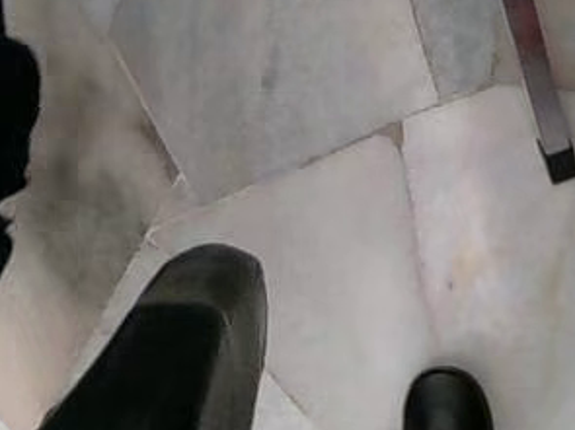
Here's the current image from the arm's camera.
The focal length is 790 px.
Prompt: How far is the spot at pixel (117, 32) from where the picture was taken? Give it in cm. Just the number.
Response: 75.7

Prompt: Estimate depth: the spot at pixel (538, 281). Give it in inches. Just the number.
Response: 24.6

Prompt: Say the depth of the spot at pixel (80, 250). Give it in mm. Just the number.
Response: 758

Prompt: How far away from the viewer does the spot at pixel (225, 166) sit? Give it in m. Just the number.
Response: 0.715

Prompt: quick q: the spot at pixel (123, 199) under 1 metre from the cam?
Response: Yes.

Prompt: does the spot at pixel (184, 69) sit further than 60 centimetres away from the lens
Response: Yes.

